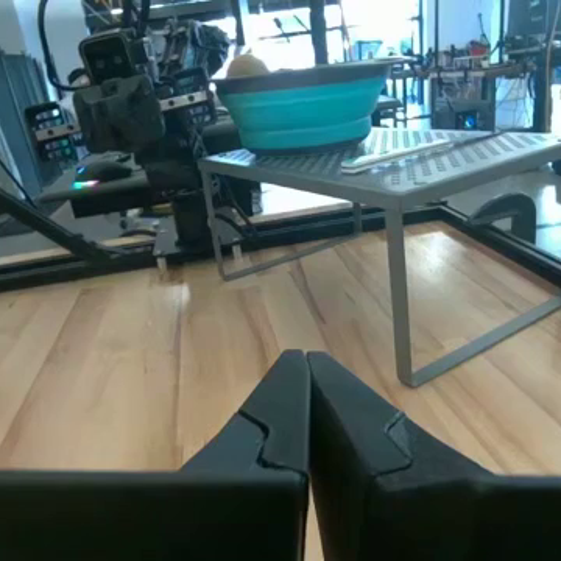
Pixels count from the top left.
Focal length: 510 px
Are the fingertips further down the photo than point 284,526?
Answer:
no
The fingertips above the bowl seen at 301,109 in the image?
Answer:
no
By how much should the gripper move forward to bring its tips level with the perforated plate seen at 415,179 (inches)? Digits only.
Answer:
10.4
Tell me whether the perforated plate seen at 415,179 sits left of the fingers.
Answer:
no
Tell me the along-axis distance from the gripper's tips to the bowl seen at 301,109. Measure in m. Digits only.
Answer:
0.400
